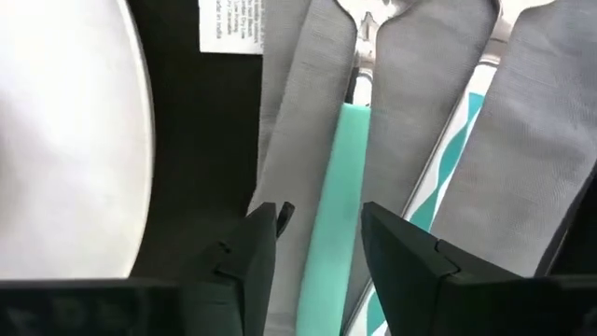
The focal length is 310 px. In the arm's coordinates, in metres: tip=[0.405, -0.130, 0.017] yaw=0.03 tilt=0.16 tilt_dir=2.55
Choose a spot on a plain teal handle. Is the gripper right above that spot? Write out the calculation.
Plain teal handle: at (324, 287)
Spot straight below the gripper: (328, 209)
Gap right in the image ≈ -0.001 m
Gap up in the image ≈ -0.035 m
Image right, in the arm's axes = (cos(yaw), sin(yaw)) = (cos(0.03), sin(0.03)) = (1.000, 0.030)
Image up, in the arm's axes = (-sin(yaw), cos(yaw)) = (-0.030, 1.000)
Move = gap right × image right + gap up × image up = -0.001 × (1.000, 0.030) + (-0.035) × (-0.030, 1.000) = (0.000, -0.035) m
Target = tip + move = (0.405, -0.130) + (0.000, -0.035) = (0.405, -0.165) m
Distance to move = √(0.000² + (-0.035)²) = 0.035 m
Lined up (within 0.02 m)? 0.035 ≥ 0.02, so no
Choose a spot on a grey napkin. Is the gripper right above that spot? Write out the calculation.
Grey napkin: at (529, 155)
Spot straight below the gripper: (328, 209)
Gap right in the image ≈ 0.076 m
Gap up in the image ≈ 0.021 m
Image right, in the arm's axes = (cos(yaw), sin(yaw)) = (cos(0.03), sin(0.03)) = (1.000, 0.030)
Image up, in the arm's axes = (-sin(yaw), cos(yaw)) = (-0.030, 1.000)
Move = gap right × image right + gap up × image up = 0.076 × (1.000, 0.030) + 0.021 × (-0.030, 1.000) = (0.075, 0.023) m
Target = tip + move = (0.405, -0.130) + (0.075, 0.023) = (0.480, -0.107) m
Distance to move = √(0.075² + 0.023²) = 0.078 m
Lined up (within 0.02 m)? 0.078 ≥ 0.02, so no
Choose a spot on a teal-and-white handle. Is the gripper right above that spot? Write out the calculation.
Teal-and-white handle: at (465, 116)
Spot straight below the gripper: (328, 209)
Gap right in the image ≈ 0.048 m
Gap up in the image ≈ 0.036 m
Image right, in the arm's axes = (cos(yaw), sin(yaw)) = (cos(0.03), sin(0.03)) = (1.000, 0.030)
Image up, in the arm's axes = (-sin(yaw), cos(yaw)) = (-0.030, 1.000)
Move = gap right × image right + gap up × image up = 0.048 × (1.000, 0.030) + 0.036 × (-0.030, 1.000) = (0.047, 0.037) m
Target = tip + move = (0.405, -0.130) + (0.047, 0.037) = (0.452, -0.093) m
Distance to move = √(0.047² + 0.037²) = 0.060 m
Lined up (within 0.02 m)? 0.060 ≥ 0.02, so no
